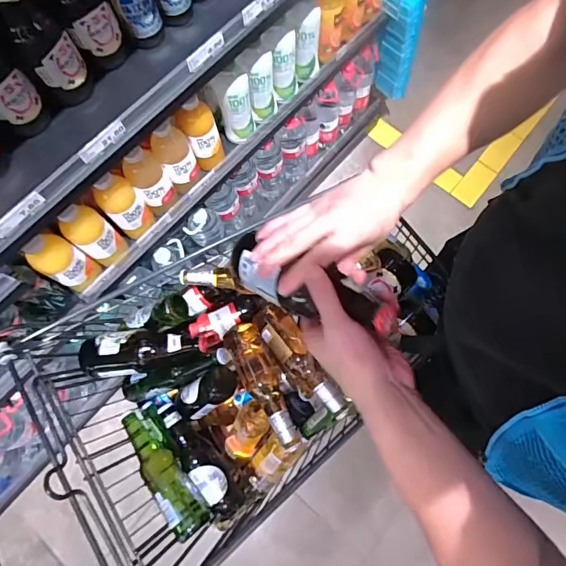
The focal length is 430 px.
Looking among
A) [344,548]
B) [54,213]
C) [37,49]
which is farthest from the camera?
[344,548]

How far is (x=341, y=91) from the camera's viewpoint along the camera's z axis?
1.328 m

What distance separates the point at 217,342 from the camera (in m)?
0.804

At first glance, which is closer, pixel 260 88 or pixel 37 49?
pixel 37 49

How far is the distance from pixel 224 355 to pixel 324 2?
2.793 feet

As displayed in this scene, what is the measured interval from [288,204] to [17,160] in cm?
90.4

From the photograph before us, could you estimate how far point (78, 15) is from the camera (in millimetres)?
674

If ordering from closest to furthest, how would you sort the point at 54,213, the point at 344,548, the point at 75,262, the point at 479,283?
the point at 479,283 → the point at 54,213 → the point at 75,262 → the point at 344,548

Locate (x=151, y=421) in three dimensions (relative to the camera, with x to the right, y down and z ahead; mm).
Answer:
(-235, 248, 817)

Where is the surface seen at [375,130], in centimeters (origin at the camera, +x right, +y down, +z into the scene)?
(36.9, -60.5, 166.7)

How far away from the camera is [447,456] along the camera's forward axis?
36.2 centimetres

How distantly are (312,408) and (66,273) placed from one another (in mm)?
570

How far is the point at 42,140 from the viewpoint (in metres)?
0.759

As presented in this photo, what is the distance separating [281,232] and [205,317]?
38.4 cm

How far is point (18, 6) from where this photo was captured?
1.979 ft

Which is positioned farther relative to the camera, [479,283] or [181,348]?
[181,348]

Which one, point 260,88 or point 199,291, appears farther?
point 260,88

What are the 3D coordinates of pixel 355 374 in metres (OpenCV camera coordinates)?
(0.063, 0.078, 0.383)

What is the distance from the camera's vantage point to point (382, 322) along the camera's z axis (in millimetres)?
387

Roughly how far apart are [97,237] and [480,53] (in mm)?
824

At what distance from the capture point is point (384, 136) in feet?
5.558

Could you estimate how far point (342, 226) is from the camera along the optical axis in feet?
1.407

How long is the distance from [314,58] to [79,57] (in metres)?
0.612
